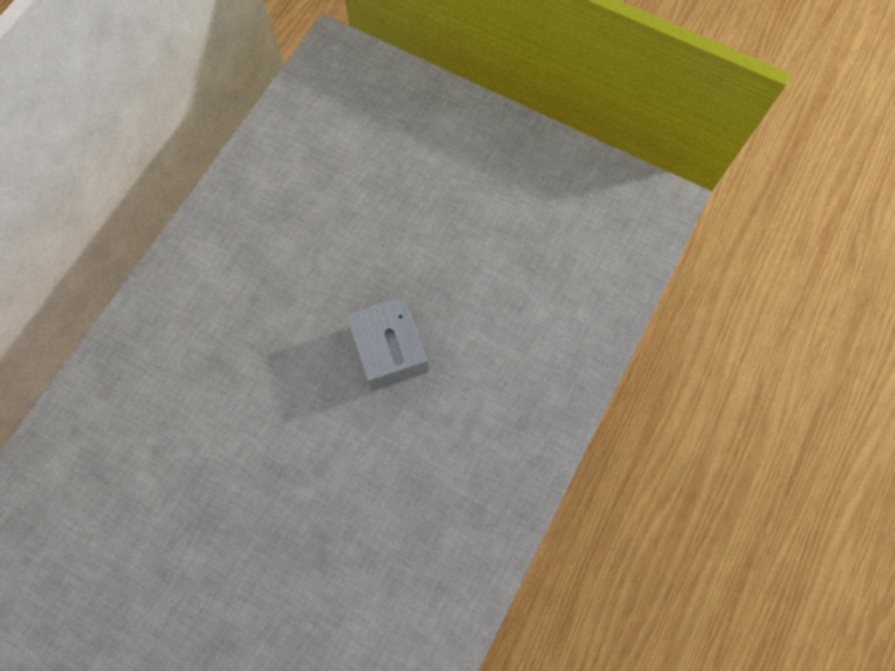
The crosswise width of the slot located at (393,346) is 1.3 cm.
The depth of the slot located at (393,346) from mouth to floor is 1.5 cm.
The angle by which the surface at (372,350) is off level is 0°.
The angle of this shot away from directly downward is 18°.
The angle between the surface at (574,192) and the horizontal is 0°.
